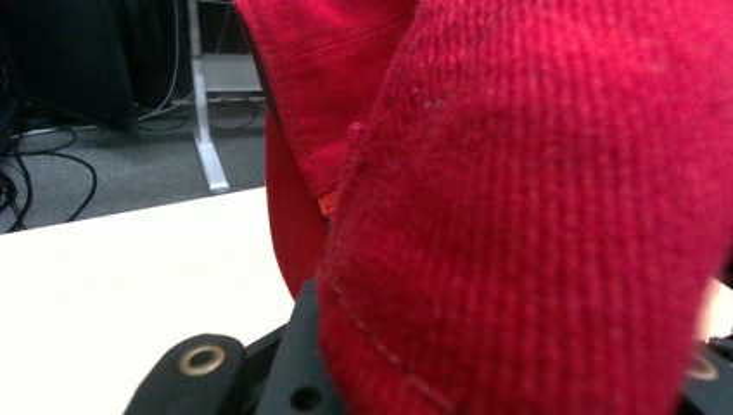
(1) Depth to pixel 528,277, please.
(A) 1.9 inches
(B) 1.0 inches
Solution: (A) 1.9 inches
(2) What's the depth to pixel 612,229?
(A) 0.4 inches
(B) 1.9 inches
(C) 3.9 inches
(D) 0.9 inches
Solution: (B) 1.9 inches
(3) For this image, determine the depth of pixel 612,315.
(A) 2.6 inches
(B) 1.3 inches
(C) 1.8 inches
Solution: (C) 1.8 inches
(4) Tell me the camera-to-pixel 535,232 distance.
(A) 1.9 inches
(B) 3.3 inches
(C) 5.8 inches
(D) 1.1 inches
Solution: (A) 1.9 inches
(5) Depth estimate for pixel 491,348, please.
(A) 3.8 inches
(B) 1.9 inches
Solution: (B) 1.9 inches
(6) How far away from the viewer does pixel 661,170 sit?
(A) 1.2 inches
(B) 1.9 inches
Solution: (B) 1.9 inches
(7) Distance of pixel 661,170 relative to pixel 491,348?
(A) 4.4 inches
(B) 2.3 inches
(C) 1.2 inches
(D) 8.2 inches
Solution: (C) 1.2 inches
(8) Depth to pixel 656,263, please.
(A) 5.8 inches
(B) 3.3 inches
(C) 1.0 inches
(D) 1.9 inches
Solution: (D) 1.9 inches
